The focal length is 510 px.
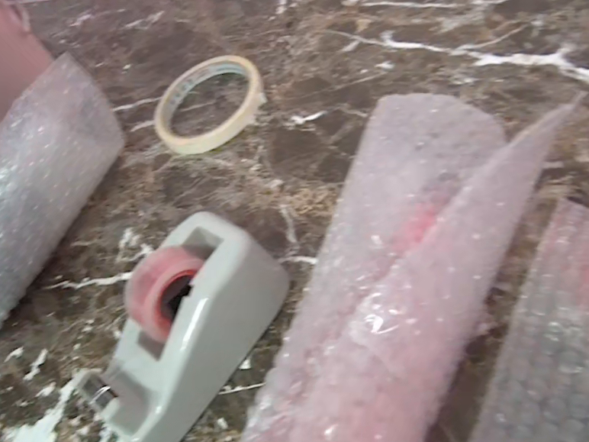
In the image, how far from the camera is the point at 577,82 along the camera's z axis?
0.303 meters

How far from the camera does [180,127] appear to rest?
17.29 inches

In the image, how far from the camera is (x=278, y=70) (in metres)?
0.429

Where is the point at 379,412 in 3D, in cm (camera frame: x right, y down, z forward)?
(3.3, 6.7, 18.5)

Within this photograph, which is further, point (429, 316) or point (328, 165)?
point (328, 165)

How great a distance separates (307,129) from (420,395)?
0.224 metres

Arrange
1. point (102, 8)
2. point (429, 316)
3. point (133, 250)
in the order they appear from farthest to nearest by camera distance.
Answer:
point (102, 8) > point (133, 250) > point (429, 316)

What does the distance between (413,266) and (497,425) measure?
80 millimetres

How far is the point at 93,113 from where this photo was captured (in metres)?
0.420

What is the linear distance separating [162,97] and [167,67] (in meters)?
0.038

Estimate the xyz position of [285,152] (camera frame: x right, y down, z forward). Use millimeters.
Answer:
(-4, -44, 372)

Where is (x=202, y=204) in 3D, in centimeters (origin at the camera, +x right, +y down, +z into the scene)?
(-6.2, -1.0, 37.7)

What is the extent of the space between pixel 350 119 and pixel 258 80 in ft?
0.306

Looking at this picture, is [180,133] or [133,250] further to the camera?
[180,133]

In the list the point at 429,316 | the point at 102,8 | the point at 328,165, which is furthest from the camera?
the point at 102,8

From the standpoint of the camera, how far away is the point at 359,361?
0.190 metres

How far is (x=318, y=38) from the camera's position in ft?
1.418

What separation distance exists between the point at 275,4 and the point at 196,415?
0.349 m

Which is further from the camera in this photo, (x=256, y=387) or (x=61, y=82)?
(x=61, y=82)

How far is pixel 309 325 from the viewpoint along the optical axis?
0.720ft

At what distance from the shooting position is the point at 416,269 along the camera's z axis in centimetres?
20.1

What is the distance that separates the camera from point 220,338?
27.3 centimetres
